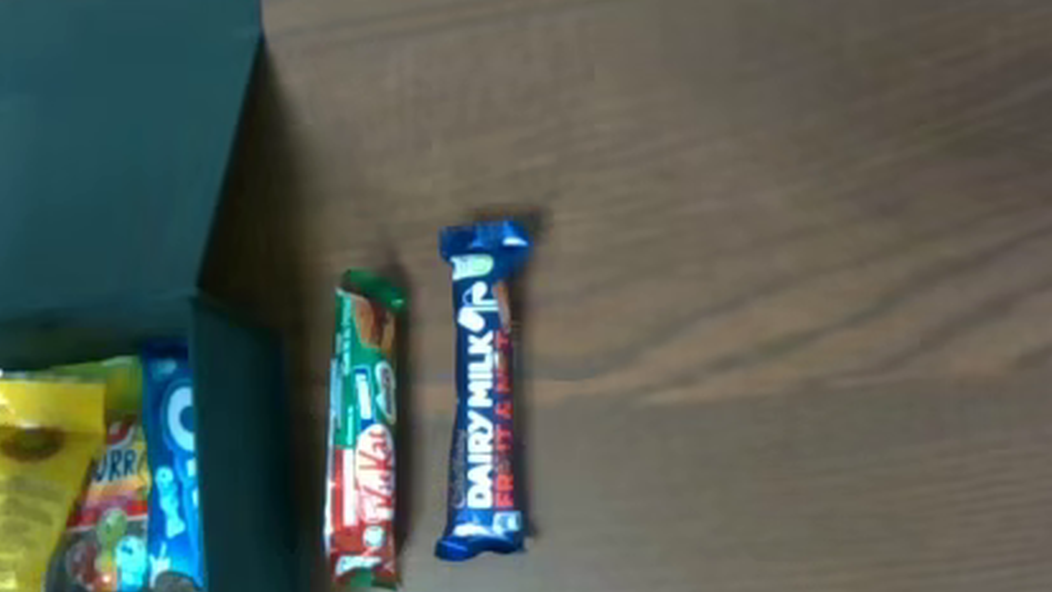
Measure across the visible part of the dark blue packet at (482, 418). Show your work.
True span: about 14.2 cm
Edge pixels: (480, 553), (485, 222)
Span in the image = sqrt((485 - 480)^2 + (553 - 222)^2) = 331 px
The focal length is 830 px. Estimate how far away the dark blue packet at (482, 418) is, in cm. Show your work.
Distance from the camera = focal length * true span / span in the image = 830 * 14.2 / 331 = 35.6 cm
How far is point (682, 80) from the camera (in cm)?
36.5
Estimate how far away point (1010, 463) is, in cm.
31.3
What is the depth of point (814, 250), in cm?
34.2
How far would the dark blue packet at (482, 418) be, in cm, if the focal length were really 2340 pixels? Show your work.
Distance from the camera = focal length * true span / span in the image = 2340 * 14.2 / 331 = 100.4 cm
